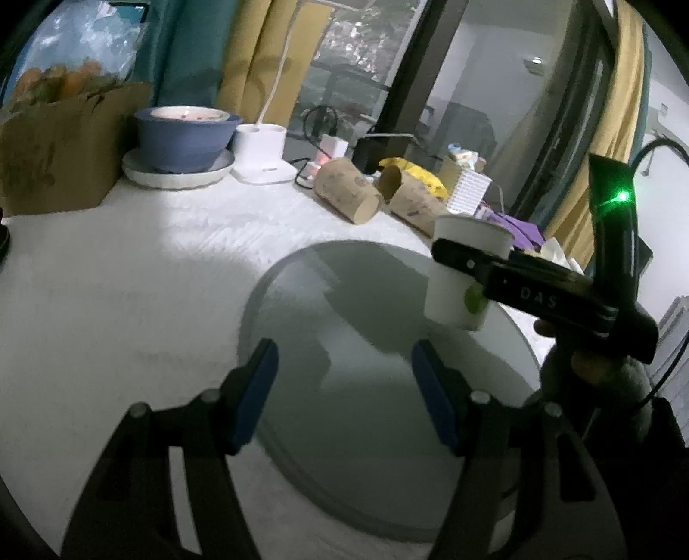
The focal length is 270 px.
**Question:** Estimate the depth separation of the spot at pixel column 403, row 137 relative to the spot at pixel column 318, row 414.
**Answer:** 16.7 inches.

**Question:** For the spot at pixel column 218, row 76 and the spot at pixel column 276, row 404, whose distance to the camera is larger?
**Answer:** The spot at pixel column 218, row 76.

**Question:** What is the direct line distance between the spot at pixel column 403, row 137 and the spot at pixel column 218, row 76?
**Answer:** 17.3 inches.

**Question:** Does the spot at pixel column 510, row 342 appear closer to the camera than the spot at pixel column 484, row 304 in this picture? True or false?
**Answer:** False.

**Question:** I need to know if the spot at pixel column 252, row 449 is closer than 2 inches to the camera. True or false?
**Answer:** False.

